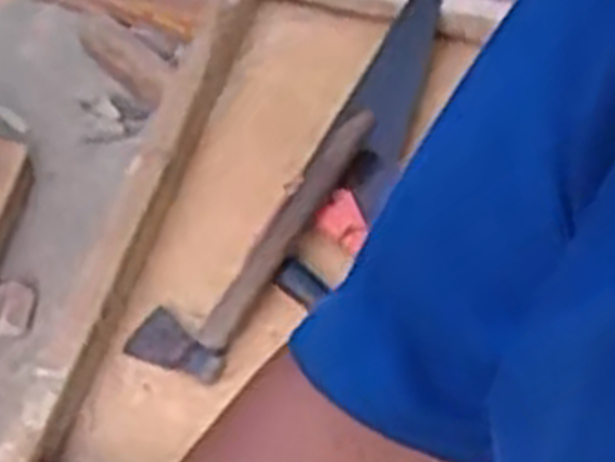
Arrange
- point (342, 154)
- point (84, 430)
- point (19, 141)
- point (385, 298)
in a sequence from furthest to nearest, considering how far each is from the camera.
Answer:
point (19, 141) → point (342, 154) → point (84, 430) → point (385, 298)

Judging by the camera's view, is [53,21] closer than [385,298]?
No

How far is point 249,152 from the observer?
1.356 metres

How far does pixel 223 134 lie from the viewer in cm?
135.7

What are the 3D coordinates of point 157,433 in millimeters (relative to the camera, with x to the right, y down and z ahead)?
(-136, 184, 1219)

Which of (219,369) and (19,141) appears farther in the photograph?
(19,141)

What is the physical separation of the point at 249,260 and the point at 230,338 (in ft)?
0.259

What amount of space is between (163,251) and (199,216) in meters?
0.052

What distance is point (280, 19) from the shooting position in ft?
4.808

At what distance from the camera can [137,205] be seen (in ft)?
4.256

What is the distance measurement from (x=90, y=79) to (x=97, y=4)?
12.7 cm

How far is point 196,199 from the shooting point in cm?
132.5

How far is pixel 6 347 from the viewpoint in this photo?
160.9 centimetres

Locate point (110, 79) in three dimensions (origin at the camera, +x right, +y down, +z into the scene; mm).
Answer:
(-267, -205, 1823)

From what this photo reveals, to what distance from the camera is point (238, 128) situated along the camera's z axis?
1367 mm

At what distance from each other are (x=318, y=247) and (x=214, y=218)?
0.352 feet

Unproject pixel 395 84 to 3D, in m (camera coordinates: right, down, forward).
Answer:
(0.090, -0.150, 1.395)

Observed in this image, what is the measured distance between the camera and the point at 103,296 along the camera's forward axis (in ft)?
4.154

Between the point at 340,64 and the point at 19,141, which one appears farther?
the point at 19,141

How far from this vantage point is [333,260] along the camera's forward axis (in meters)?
1.301

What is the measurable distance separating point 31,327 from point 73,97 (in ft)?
1.121

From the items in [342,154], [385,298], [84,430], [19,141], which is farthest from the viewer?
[19,141]

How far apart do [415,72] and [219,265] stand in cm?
29.7
